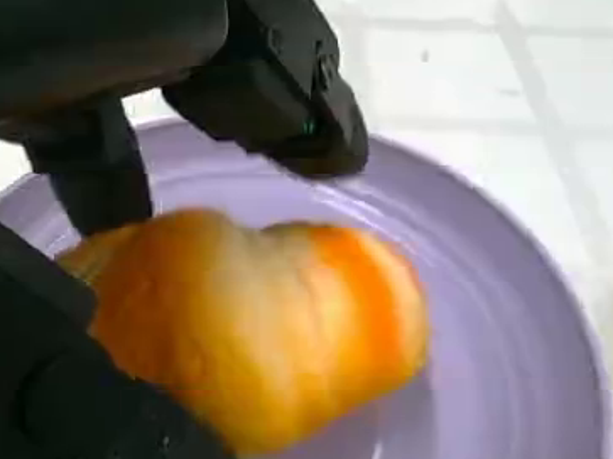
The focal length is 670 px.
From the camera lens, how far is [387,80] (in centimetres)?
33.3

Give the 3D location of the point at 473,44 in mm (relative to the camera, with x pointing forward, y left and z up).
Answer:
(363, -88, 98)

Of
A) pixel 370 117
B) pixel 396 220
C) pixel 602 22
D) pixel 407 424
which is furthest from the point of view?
pixel 602 22

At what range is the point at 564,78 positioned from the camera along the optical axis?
34.6 cm

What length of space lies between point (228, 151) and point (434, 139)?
0.312 feet

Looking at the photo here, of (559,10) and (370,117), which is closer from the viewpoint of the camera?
(370,117)

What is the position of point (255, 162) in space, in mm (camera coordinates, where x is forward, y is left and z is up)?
(271, 21, 27)

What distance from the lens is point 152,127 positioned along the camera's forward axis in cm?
25.3

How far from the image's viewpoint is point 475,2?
0.397 metres

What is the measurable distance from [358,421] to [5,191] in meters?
0.139

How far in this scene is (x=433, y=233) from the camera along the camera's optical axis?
0.809 feet

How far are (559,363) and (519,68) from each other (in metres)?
0.196

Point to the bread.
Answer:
(255,319)

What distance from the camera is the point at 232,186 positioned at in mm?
266

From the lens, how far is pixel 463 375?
210 millimetres

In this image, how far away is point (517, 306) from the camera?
0.716 feet

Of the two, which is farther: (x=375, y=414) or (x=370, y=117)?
(x=370, y=117)

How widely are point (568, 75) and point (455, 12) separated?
75 millimetres
